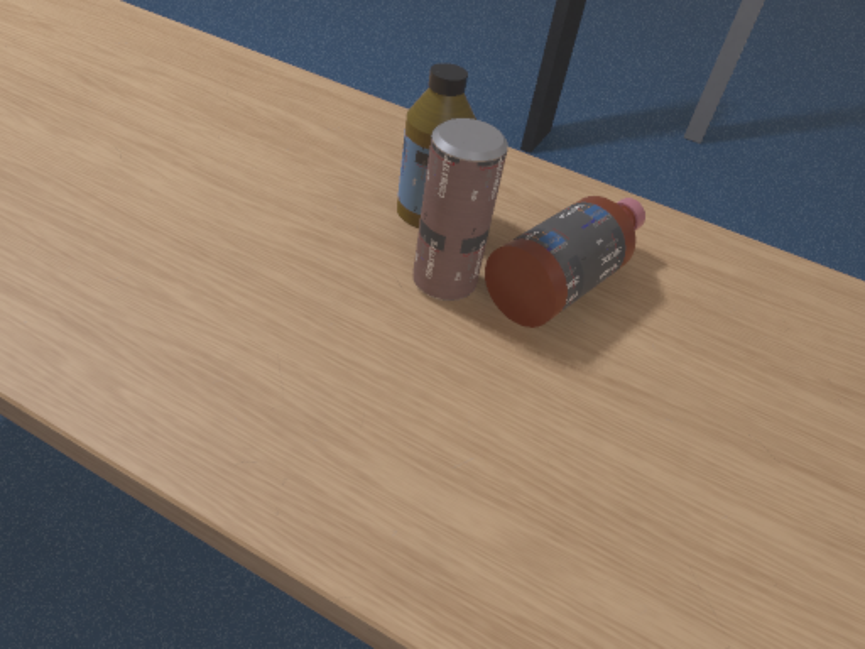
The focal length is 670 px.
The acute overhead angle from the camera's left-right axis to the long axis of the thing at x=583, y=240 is 46°.
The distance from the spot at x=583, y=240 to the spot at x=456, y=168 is 122 millimeters.
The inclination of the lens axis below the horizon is 44°.
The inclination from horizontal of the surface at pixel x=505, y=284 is 90°.
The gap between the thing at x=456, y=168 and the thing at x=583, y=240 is 4 millimeters.
